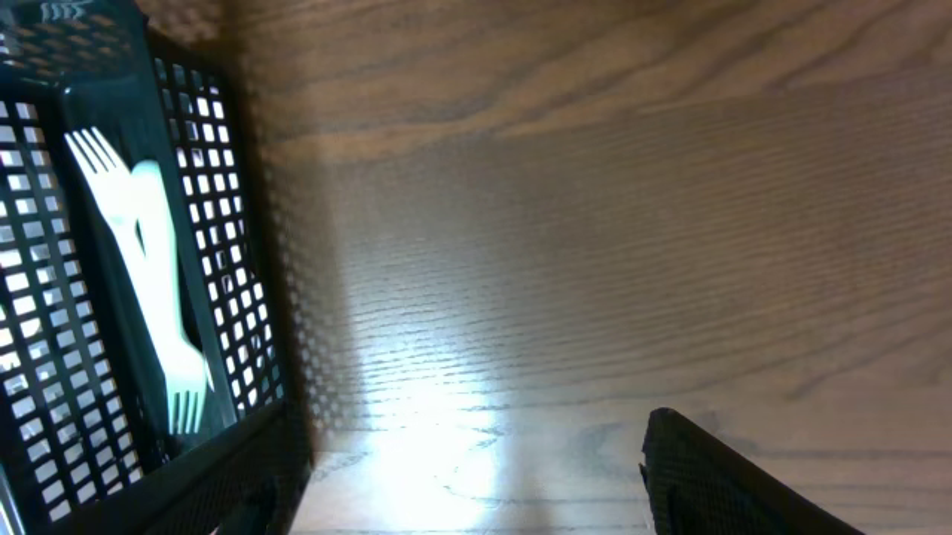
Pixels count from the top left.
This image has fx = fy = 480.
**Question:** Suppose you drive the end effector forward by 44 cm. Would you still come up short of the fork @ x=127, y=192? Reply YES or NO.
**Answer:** NO

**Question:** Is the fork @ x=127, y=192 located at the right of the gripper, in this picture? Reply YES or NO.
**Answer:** NO

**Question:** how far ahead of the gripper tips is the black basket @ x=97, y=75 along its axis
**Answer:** 20.7 cm

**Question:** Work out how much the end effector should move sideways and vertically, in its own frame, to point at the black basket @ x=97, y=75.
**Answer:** left 20.6 cm, up 5.8 cm

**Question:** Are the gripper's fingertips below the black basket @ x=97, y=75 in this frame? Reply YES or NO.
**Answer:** YES

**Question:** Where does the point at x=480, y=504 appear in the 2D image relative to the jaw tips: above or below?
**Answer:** below

